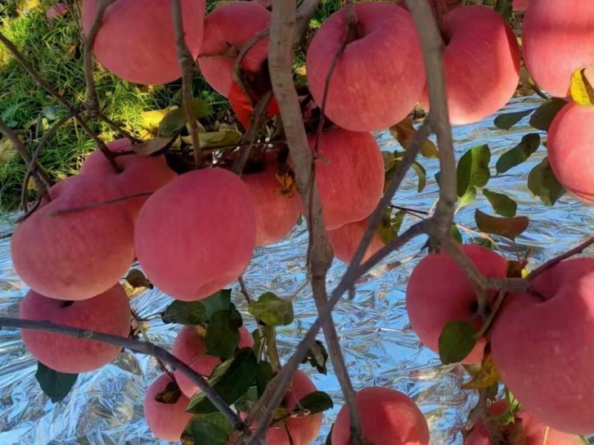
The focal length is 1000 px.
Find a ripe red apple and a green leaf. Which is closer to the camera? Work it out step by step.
Ripe red apple: at (143, 14), depth ~ 59.0 cm
Green leaf: at (501, 224), depth ~ 74.2 cm
Depths: 59.0 < 74.2
Answer: ripe red apple
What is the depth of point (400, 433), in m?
0.757
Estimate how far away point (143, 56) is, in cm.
60.2
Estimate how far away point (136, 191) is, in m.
0.673
